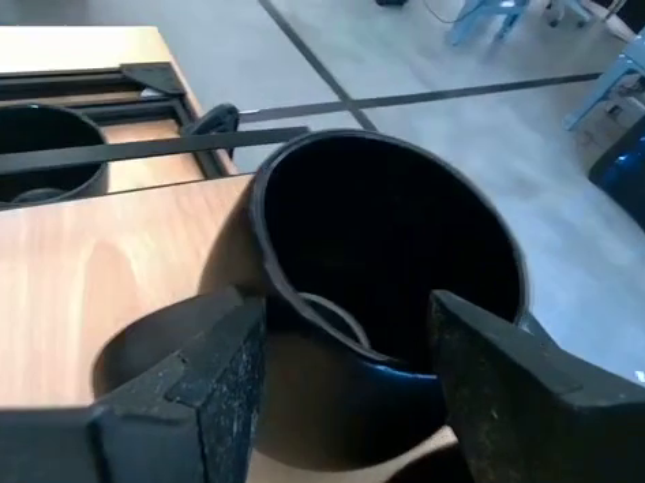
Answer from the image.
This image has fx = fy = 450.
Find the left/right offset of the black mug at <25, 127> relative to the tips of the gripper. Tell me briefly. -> Should be 23.1 centimetres left.
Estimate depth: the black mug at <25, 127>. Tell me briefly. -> Approximately 35.2 centimetres.
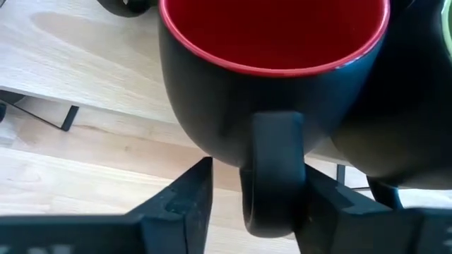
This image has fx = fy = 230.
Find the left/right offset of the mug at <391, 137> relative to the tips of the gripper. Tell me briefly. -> Should be 7.4 centimetres right.
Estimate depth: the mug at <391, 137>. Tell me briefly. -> Approximately 11.6 centimetres.
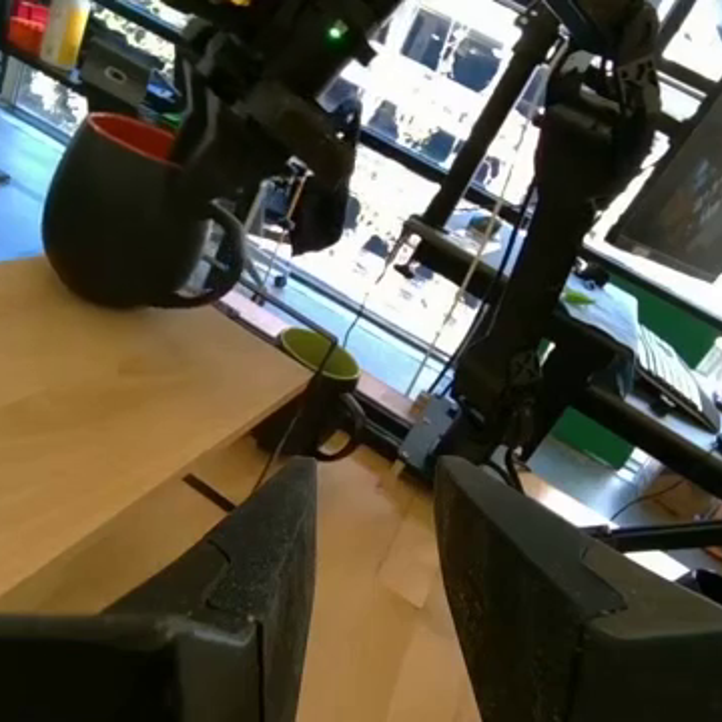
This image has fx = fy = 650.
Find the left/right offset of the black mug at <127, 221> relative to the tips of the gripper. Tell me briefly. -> Should be 12.3 centimetres left.
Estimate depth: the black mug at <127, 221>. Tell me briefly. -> Approximately 39.1 centimetres.
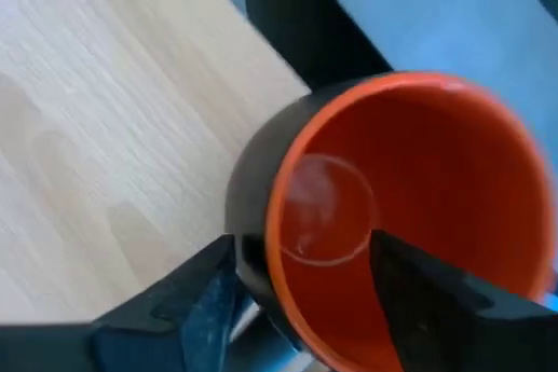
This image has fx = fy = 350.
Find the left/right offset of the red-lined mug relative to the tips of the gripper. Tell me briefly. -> Should be 4.7 centimetres right.
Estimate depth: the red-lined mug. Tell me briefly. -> Approximately 15.5 centimetres.
